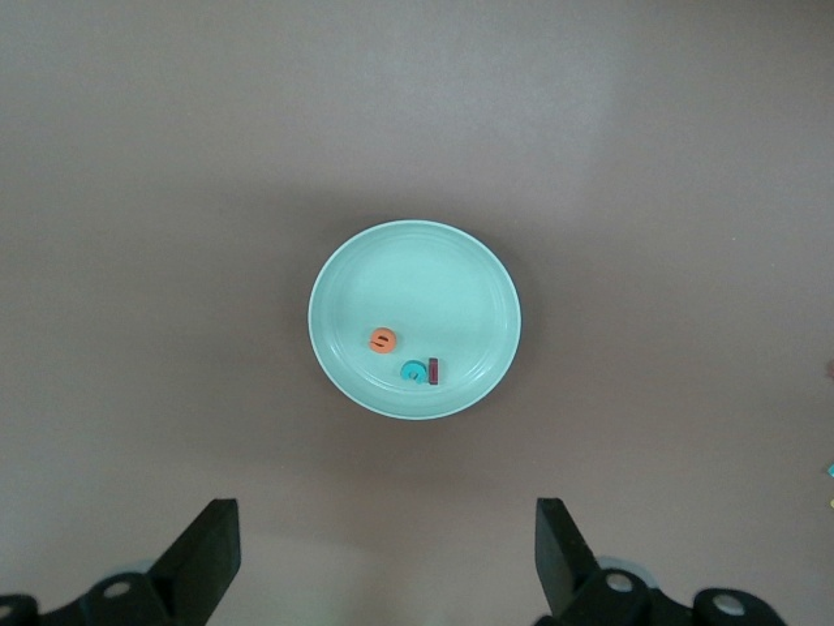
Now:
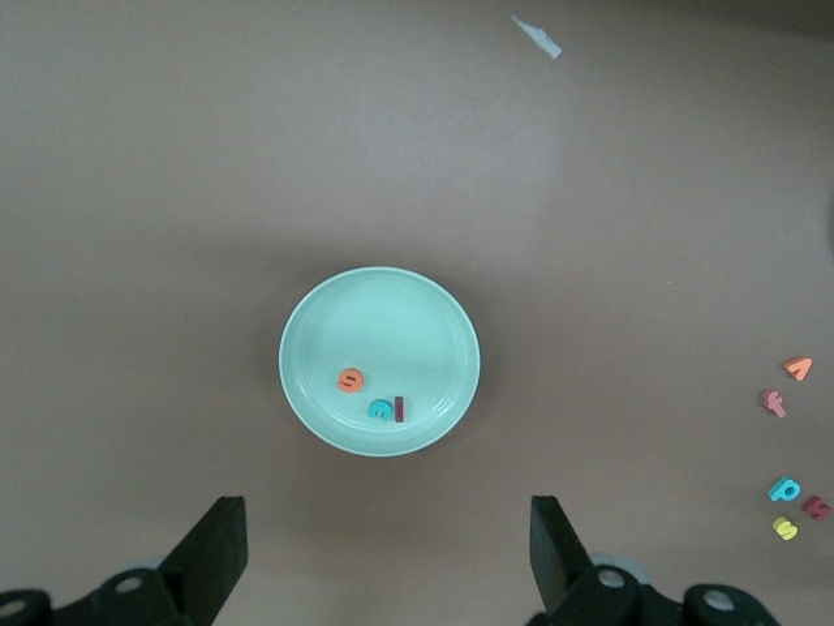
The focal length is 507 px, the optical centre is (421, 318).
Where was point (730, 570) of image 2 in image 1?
[778, 546]
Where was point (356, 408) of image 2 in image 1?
[388, 370]
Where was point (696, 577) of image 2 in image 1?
[741, 550]
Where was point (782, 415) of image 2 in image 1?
out of view
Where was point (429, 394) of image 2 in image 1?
[465, 356]
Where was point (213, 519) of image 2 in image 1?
on the gripper
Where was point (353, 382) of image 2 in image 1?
[386, 342]
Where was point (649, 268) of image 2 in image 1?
[712, 222]
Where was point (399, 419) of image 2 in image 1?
[433, 381]
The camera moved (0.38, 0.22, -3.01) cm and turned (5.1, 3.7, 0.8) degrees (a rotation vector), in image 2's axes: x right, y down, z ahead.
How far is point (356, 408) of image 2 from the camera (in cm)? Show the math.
In image 1: (388, 370)
Lens distortion: small
Corrected for the turn = (388, 370) rotated by (-5.1, -3.7, -0.8) degrees = (355, 417)
Parallax in y = 417 - 408 = 9 px, too small to triangulate
Depth by eye ≈ 53.0 cm
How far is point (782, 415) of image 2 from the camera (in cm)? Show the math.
In image 1: out of view, so can't triangulate
Depth by eye ≈ 55.2 cm
